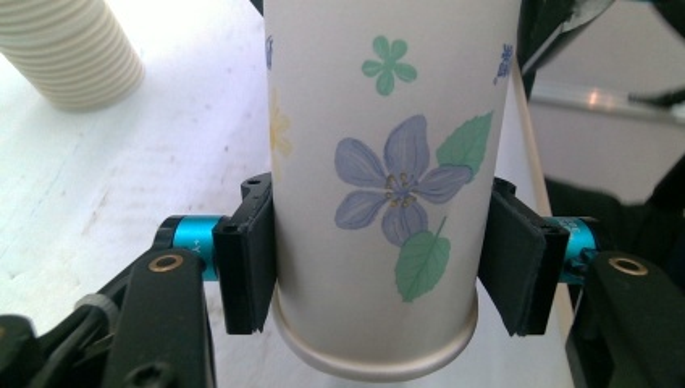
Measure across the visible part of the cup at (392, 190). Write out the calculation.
Actual span: about 5.0 cm
Opposite edges: (273, 190), (490, 190)
Span in the image = 490 - 273 = 217 px
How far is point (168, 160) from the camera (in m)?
0.231
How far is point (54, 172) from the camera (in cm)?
22.7
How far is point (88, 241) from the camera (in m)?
0.199
